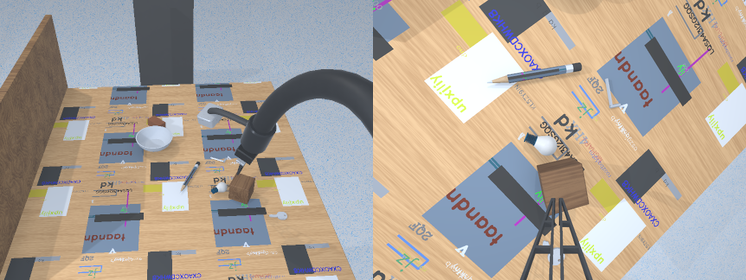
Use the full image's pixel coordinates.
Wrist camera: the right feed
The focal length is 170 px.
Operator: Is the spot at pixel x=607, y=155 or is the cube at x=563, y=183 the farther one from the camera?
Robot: spot at pixel x=607, y=155
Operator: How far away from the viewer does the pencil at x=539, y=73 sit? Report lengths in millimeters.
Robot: 222
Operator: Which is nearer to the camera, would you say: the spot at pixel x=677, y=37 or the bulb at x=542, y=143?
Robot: bulb at x=542, y=143
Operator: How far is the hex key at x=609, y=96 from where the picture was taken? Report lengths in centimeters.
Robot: 25.1
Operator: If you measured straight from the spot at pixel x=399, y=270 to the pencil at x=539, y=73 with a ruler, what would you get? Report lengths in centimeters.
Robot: 30.1
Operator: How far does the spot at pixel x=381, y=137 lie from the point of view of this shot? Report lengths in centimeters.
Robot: 19.6
